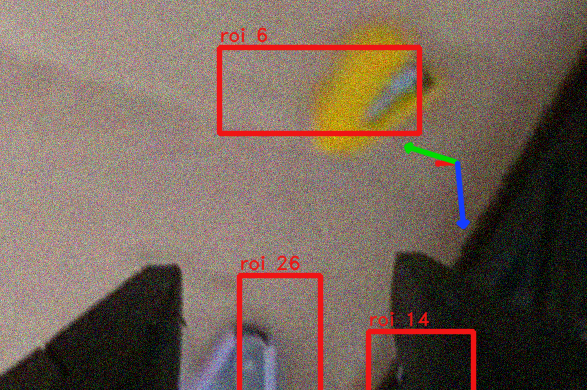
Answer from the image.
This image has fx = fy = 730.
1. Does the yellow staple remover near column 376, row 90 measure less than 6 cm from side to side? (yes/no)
yes
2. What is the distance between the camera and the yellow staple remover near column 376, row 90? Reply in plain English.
The camera sees the yellow staple remover near column 376, row 90 at a depth of 21.4 cm.
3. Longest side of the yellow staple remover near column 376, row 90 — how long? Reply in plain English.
The physical length of the yellow staple remover near column 376, row 90 comes to roughly 4.1 cm.
